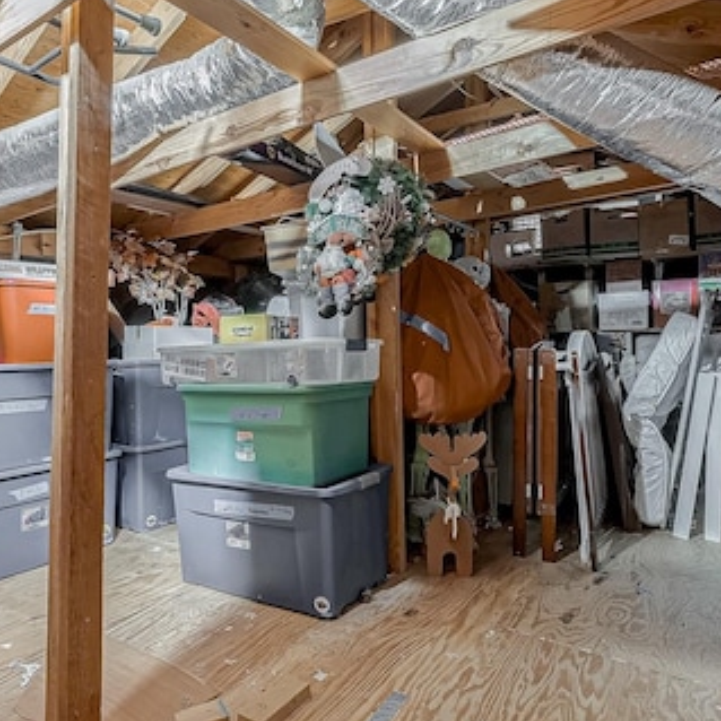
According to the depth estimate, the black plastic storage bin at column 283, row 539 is 2.18 meters from the camera.
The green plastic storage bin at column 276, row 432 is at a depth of 2.20 meters.
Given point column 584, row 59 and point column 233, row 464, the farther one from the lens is point column 233, row 464.
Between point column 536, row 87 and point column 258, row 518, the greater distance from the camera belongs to point column 258, row 518.
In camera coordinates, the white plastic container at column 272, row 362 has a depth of 2.20 meters.
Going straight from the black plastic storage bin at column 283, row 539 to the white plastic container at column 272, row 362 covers 0.55 meters.
